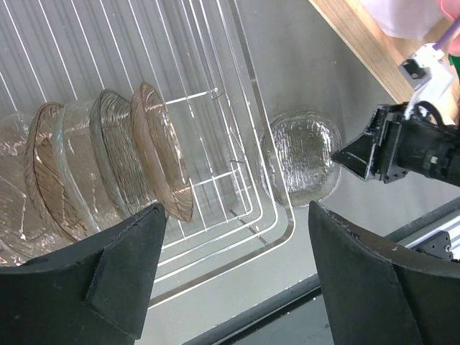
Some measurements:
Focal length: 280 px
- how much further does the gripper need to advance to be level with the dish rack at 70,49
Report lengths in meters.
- Approx. 0.24 meters
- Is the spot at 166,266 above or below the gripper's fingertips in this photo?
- Below
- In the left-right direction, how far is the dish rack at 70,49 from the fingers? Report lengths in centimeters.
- 19 centimeters to the left
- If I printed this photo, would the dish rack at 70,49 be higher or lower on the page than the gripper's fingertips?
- Higher
